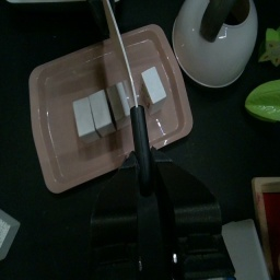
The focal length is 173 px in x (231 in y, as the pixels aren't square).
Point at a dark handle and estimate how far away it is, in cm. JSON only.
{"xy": [214, 22], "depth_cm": 21.1}
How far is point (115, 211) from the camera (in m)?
0.073
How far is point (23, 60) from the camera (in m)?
0.285
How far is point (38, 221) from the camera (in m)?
0.233
